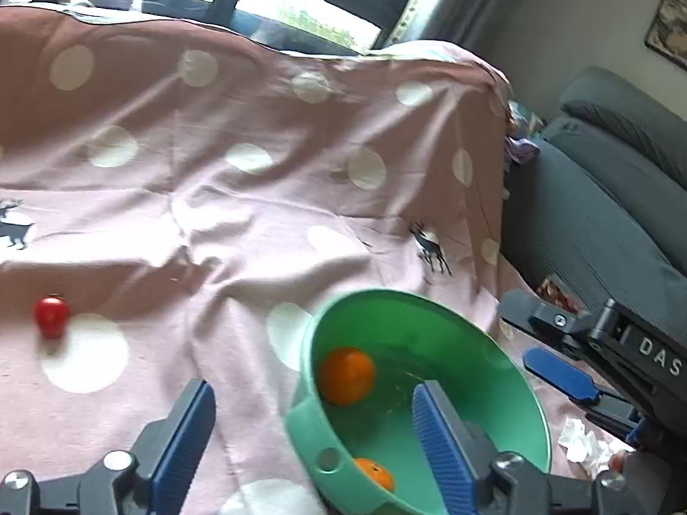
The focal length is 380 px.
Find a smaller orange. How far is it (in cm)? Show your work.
Position in the image: (346, 376)
Edges: (346, 347), (346, 405)
Apparent span = 405 − 347 = 58 px
Actual span ≈ 4.4 cm
Depth = focal length × actual span ÷ apparent span = 380 × 4.4 ÷ 58 = 28.8 cm
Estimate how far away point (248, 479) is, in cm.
19.6
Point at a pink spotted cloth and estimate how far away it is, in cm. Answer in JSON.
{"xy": [196, 183], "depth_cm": 43.3}
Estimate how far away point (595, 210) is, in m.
0.66
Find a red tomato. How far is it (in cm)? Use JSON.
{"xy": [50, 309], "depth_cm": 21.9}
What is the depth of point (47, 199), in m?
0.32
